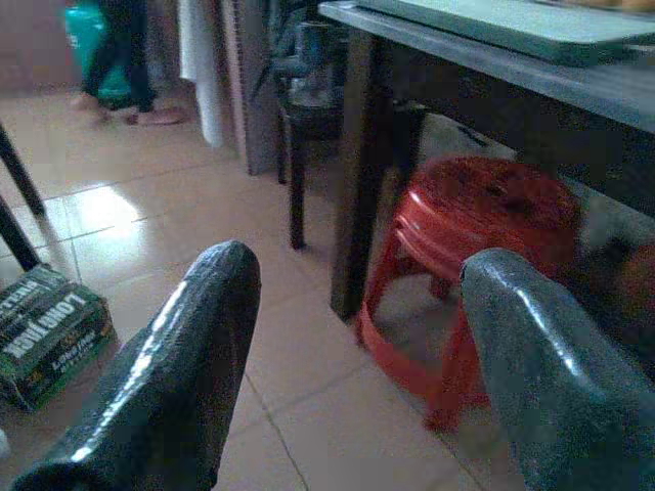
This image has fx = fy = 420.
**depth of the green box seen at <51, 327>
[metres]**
0.800 m

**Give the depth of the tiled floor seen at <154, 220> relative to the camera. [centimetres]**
125.2 cm

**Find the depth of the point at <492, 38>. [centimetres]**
46.1 cm

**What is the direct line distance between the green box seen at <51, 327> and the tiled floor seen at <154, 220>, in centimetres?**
50.7 cm

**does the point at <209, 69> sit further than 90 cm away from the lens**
Yes

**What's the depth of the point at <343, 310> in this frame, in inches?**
37.8 in

